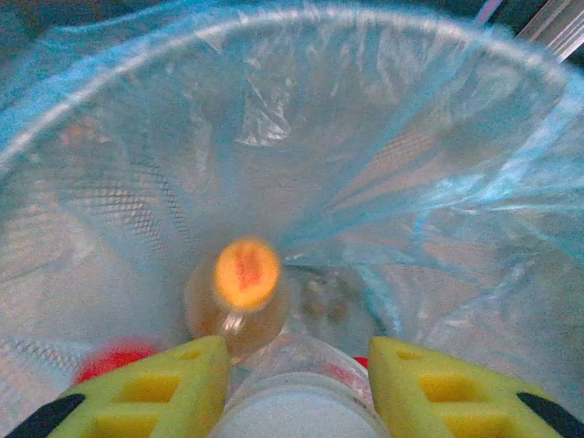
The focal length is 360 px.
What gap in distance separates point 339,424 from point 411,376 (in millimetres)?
17

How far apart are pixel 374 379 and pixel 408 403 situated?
0.077 ft

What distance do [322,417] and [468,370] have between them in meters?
0.03

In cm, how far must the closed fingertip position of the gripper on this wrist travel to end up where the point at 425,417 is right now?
4.2

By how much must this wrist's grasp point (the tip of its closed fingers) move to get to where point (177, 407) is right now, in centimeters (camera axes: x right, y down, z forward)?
(-2.1, -0.4, -3.4)

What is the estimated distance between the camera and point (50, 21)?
228 millimetres

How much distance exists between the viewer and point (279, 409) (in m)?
0.07

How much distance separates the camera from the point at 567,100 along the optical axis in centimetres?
13.0

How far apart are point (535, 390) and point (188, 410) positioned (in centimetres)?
6.1

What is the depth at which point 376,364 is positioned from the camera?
0.272 ft

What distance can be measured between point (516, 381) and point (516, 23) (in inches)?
15.55

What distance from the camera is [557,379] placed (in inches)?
6.82

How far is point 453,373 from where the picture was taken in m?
0.07

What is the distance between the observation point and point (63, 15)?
0.23 meters

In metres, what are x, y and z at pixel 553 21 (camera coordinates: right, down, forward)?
(0.241, -0.187, 0.329)

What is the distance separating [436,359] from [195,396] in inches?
1.95

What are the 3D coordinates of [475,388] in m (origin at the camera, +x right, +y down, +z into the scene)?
(0.035, 0.031, 0.067)

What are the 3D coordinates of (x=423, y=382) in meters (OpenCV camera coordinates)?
(0.025, 0.031, 0.069)

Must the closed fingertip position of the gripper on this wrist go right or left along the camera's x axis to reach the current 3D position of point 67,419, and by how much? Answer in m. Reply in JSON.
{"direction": "left", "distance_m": 0.037}

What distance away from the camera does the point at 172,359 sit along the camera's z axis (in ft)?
0.25

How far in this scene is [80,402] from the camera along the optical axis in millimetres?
60
